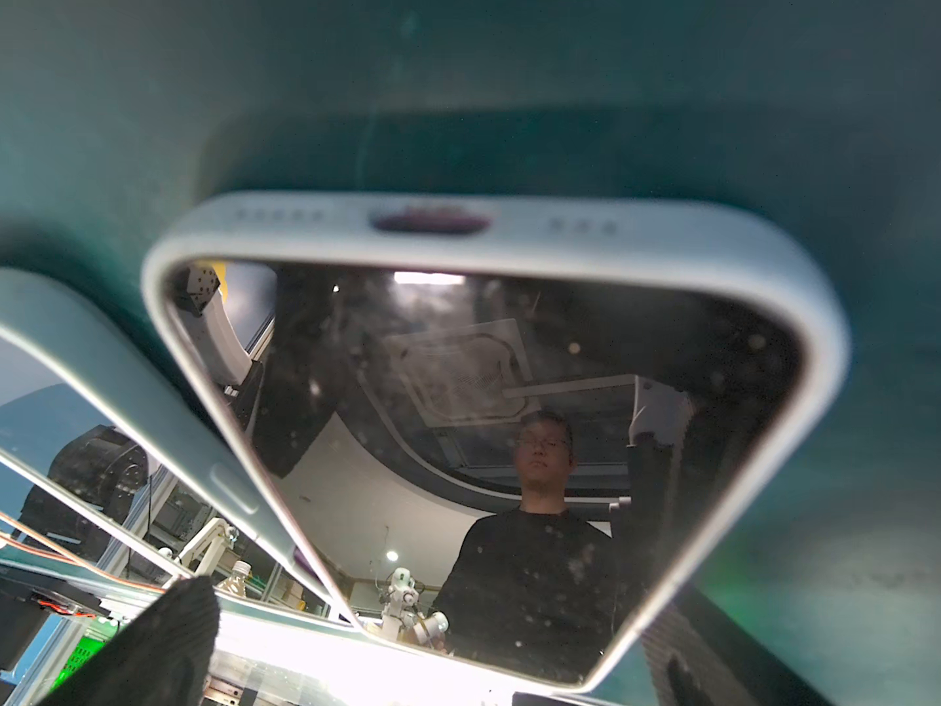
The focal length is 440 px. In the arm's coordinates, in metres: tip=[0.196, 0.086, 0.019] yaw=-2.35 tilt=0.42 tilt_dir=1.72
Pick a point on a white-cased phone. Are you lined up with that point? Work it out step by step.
White-cased phone: at (497, 463)
Going straight down, the gripper lands at: (444, 563)
Gap right in the picture ≈ 0.006 m
Gap up in the picture ≈ 0.040 m
Picture right, in the arm's axes = (cos(yaw), sin(yaw)) = (cos(-2.35), sin(-2.35)) = (-0.703, -0.711)
Picture up, in the arm's axes = (-sin(yaw), cos(yaw)) = (0.711, -0.703)
Move = gap right * picture right + gap up * picture up = 0.006 * (-0.703, -0.711) + 0.040 * (0.711, -0.703) = (0.024, -0.032) m
Target = tip + move = (0.196, 0.086) + (0.024, -0.032) = (0.220, 0.054) m
Length of the move = sqrt(0.024^2 + (-0.032)^2) = 0.040 m
Lined up (within 0.02 m)? 0.040 >= 0.02, so no
